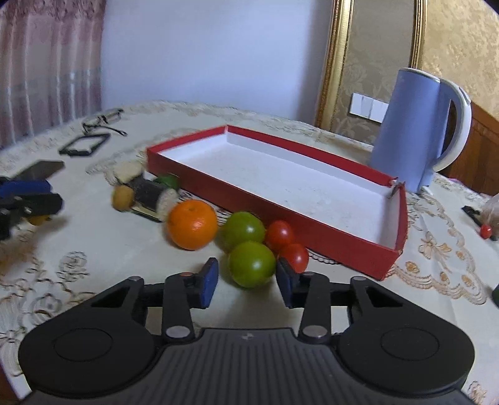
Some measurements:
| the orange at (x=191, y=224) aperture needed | 4.2 cm. |
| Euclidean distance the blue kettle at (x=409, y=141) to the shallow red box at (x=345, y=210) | 22.2 cm. |
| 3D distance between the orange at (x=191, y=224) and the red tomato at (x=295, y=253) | 8.3 cm. |
